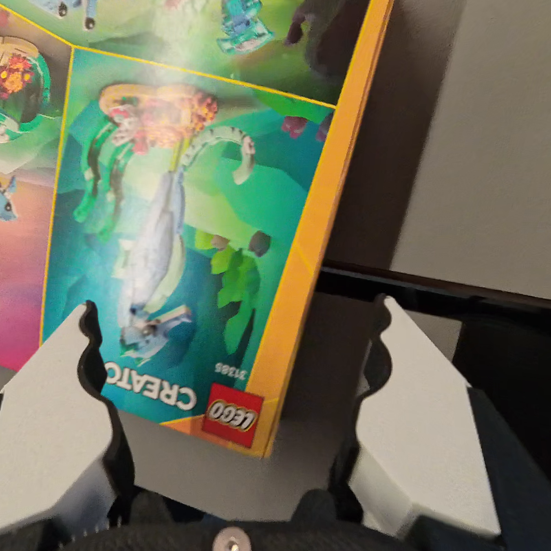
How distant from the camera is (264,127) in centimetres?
15.7

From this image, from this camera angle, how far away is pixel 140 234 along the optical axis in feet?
0.515

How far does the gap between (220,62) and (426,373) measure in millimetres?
157

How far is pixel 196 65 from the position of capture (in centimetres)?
16.4

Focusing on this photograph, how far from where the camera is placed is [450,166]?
0.207m

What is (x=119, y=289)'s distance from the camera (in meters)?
0.155

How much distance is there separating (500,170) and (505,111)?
31 millimetres

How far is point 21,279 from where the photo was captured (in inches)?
6.39

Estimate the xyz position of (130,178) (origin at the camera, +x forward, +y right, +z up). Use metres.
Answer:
(0.161, -0.072, 0.046)

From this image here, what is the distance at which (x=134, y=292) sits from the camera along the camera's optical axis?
15.4 cm

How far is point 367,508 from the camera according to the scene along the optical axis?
68 mm

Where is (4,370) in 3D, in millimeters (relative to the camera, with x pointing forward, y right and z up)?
(224, -211, -73)

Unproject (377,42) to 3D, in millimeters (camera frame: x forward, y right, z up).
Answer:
(158, 40, 95)

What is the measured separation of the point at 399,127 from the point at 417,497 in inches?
7.95

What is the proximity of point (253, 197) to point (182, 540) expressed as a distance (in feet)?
0.433

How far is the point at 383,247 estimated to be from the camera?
0.205 meters
